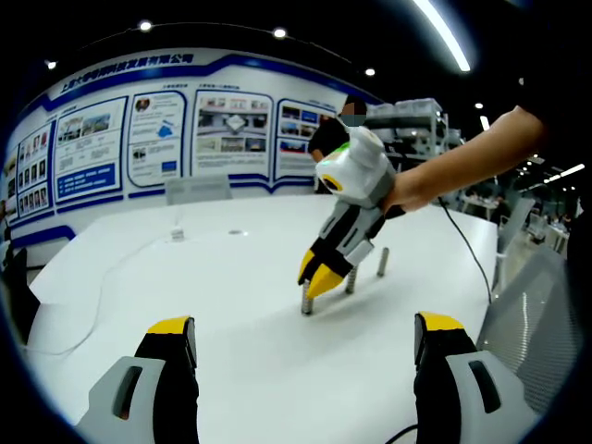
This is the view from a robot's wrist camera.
<question>closer to camera: the surface at (460, 181) or the surface at (182, 264)?</question>
<answer>The surface at (460, 181) is nearer.</answer>
<question>Using depth, how far is the surface at (136, 189) from the surface at (182, 264) in mm? Roughly is fine.</question>
<answer>About 1979 mm, straight-line.</answer>
<question>How far from the surface at (460, 181) is the surface at (438, 240) in mm? Roughly is fine.</question>
<answer>About 498 mm.</answer>
<question>Is the surface at (136, 189) in front of the surface at (419, 335), as seen from the camera? (Y/N)</question>
<answer>N</answer>
